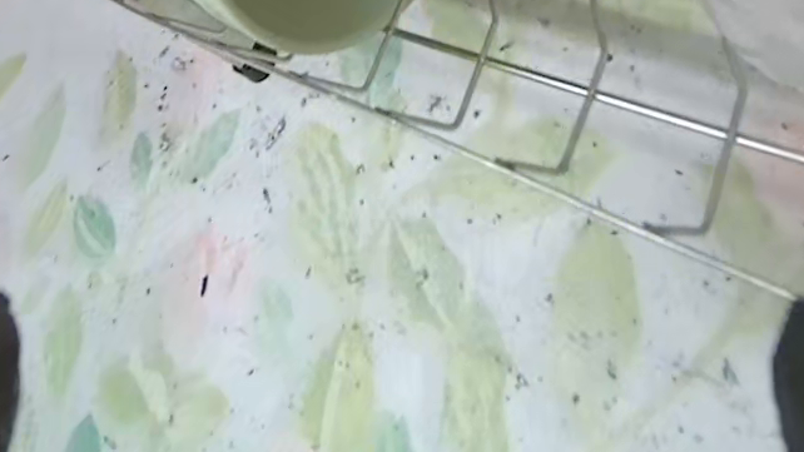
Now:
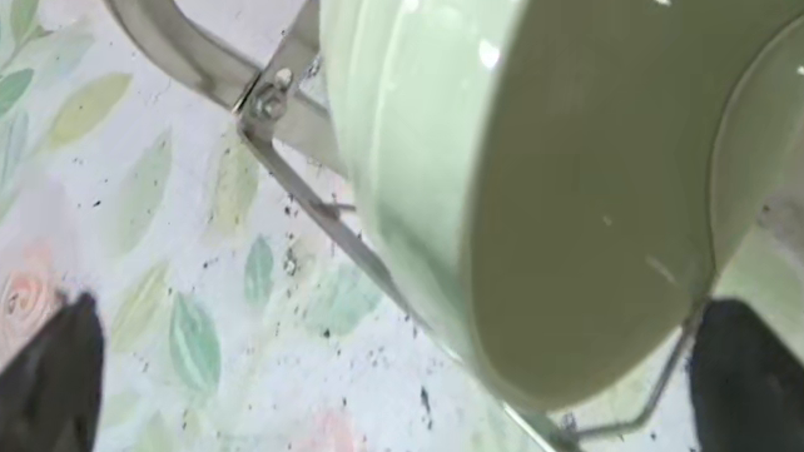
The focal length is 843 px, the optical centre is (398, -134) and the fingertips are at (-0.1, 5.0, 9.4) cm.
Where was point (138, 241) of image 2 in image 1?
[41, 171]
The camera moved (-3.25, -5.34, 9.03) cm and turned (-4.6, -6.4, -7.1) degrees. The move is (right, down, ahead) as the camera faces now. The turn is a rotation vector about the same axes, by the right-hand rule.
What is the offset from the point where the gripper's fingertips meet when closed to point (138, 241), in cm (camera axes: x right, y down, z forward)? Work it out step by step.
Match in image 1: (41, 171)
Lens distortion: small
Corrected for the turn = (41, 171) rotated by (4.6, 6.4, 7.1) degrees = (126, 48)
Shift in y = 48 - 241 = -193 px
Pixels from centre = 48 - (-134) = 182 px
Depth = (focal length * move down - pixels from centre * move ahead) / shift = (843 * (-5.34) - 182 * 9.03) / (-193) = (-4501.62 - 1643.46) / (-193) = -6145.08 / (-193) = 31.8 cm
Right of the camera ≈ -9.8 cm
Down from the camera ≈ 13.2 cm
From the fingertips = (right, down, depth) - fingertips = (-9.8, 13.2, 31.8) - (-0.1, 5.0, 9.4) = (-9.7, 8.2, 22.4) cm
Between the fingers? no
